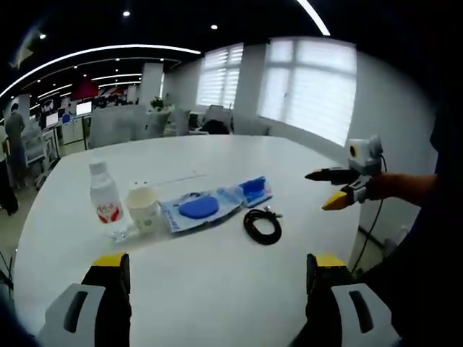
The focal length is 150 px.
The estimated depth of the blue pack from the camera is fifty centimetres.
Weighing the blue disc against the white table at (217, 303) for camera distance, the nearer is the white table.
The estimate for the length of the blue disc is ten centimetres.
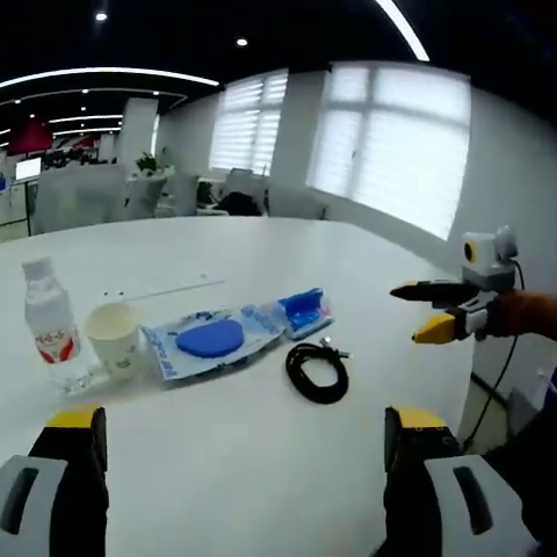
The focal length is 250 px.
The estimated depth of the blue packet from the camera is forty-seven centimetres.
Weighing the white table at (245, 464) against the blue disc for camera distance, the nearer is the white table.
